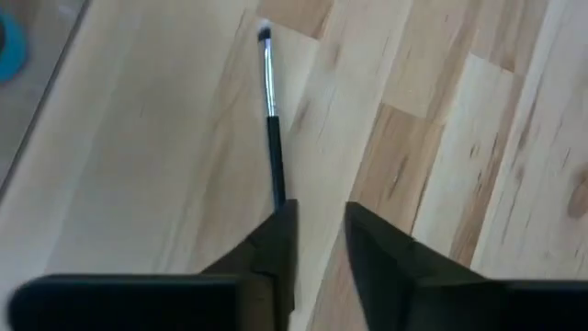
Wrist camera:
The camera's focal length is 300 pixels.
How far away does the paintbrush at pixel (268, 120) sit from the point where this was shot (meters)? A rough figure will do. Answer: 0.16 meters
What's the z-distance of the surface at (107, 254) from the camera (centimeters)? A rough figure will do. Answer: 15 centimeters
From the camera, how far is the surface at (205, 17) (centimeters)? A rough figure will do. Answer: 15 centimeters
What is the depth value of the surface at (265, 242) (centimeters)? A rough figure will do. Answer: 7 centimeters
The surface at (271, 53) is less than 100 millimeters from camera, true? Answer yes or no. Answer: no
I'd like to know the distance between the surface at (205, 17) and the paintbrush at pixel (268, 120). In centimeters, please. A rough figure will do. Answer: 6 centimeters
